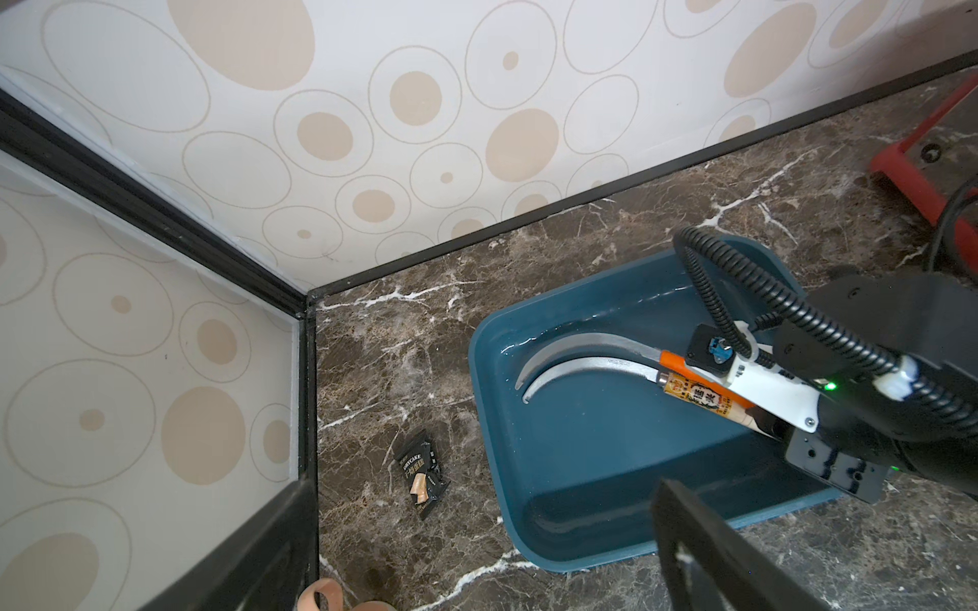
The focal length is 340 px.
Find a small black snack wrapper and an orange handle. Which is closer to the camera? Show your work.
Small black snack wrapper: pixel (415, 459), depth ≈ 41.1 cm
Orange handle: pixel (670, 361), depth ≈ 37.1 cm
Compare the depths: 37.1 < 41.1
Closer: orange handle
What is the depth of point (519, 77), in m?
0.396
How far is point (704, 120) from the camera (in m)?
0.509
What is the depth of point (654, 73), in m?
0.430
